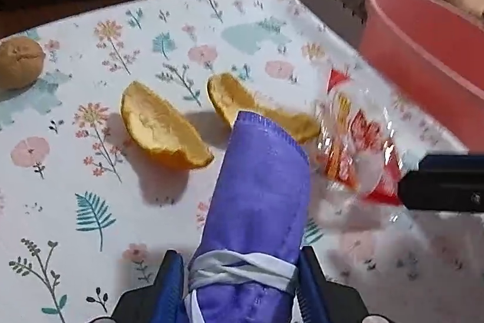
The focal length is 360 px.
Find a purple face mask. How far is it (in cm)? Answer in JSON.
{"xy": [236, 312], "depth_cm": 10.0}
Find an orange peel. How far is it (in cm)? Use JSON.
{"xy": [157, 128], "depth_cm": 19.2}
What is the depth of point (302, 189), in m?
0.125
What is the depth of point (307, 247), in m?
0.117
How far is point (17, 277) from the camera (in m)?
0.136
